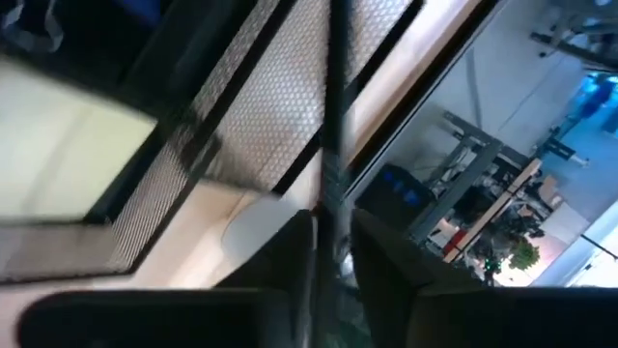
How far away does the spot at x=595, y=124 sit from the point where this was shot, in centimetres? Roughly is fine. About 315 cm
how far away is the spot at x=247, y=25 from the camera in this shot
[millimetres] About 178 mm
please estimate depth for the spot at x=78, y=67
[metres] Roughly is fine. About 0.12 m
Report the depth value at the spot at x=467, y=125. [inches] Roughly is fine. About 104 in
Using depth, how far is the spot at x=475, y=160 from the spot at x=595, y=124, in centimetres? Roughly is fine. About 168 cm
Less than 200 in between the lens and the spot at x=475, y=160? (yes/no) Yes
